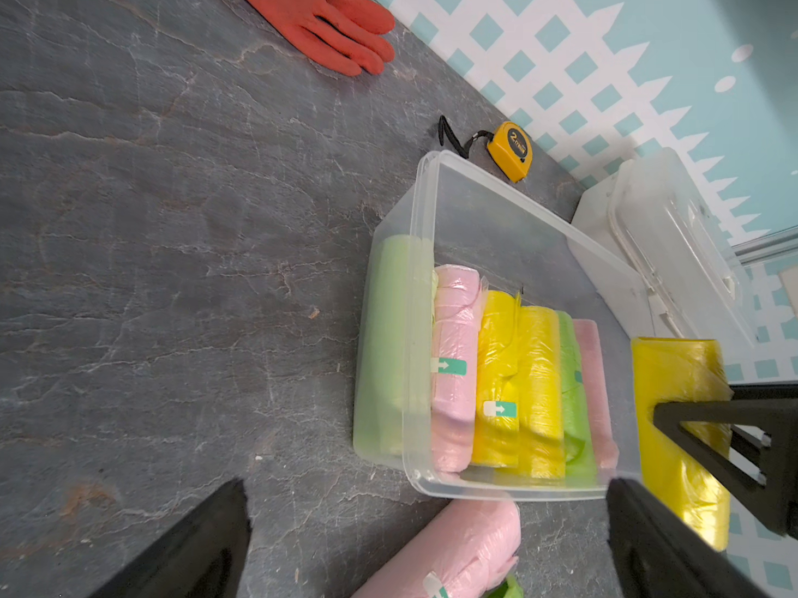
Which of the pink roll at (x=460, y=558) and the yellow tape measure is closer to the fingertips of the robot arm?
the pink roll

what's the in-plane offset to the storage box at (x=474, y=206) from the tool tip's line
3.9cm to the right and 2.2cm up

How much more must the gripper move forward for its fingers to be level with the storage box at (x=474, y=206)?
approx. 21.0cm

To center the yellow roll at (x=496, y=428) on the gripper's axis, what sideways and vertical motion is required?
5.4cm to the right and 11.4cm down

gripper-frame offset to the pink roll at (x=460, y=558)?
2.3cm to the right, 14.9cm down and 7.1cm forward

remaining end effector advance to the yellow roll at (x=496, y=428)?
approx. 13.8cm

